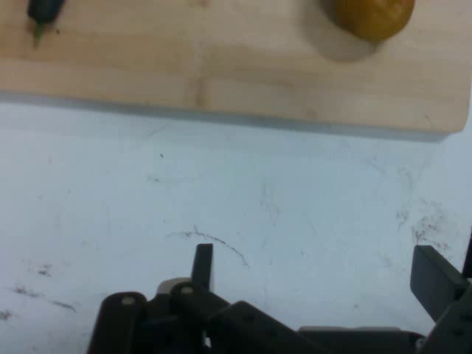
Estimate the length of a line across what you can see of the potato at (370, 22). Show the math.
Physical span: about 4.4 cm
Edges: (335, 22), (407, 22)
Span in the image = 407 - 335 = 72 px
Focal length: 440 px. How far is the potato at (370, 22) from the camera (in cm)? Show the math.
Depth = focal length * physical span / span in the image = 440 * 4.4 / 72 = 26.9 cm
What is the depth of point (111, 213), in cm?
32.6
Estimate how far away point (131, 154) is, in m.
0.320
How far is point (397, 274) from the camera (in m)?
0.342
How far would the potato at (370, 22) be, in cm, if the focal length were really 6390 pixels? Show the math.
Depth = focal length * physical span / span in the image = 6390 * 4.4 / 72 = 390.5 cm
